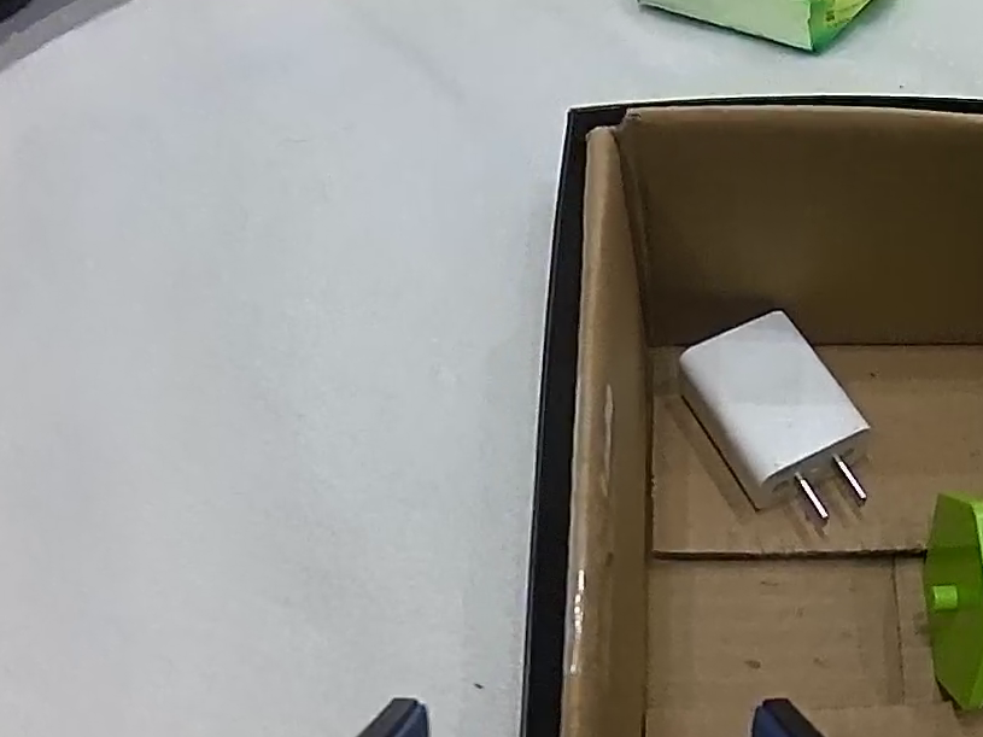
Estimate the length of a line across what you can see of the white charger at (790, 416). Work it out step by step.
Actual span ≈ 3.8 cm
Edge pixels: (724, 459), (839, 385)
Span in the image = √((839 - 724)² + (459 - 385)²) = 137 px
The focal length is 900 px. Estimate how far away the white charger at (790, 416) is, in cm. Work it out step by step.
Depth = focal length · actual span / span in the image = 900 · 3.8 / 137 = 25.0 cm
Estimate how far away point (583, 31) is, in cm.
37.0
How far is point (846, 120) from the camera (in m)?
0.19
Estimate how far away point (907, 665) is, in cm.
22.9
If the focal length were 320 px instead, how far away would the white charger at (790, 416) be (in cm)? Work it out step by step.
Depth = focal length · actual span / span in the image = 320 · 3.8 / 137 = 8.9 cm
